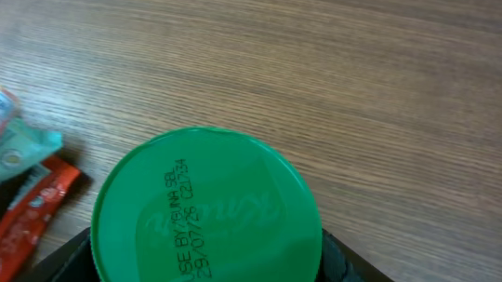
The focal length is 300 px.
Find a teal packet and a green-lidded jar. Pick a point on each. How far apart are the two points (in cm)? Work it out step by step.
Teal packet: at (25, 146), depth: about 18.9 cm
Green-lidded jar: at (206, 225), depth: about 8.2 cm
Difference in the image plane: about 11.6 cm
Depth difference = 18.9 - 8.2 = 10.7 cm
Straight-line distance = sqrt(difference in the image plane^2 + depth difference^2) = sqrt(11.6^2 + 10.7^2) = 15.8 cm
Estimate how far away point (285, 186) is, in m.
0.09
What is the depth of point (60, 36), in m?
0.26
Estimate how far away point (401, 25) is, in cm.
24.4
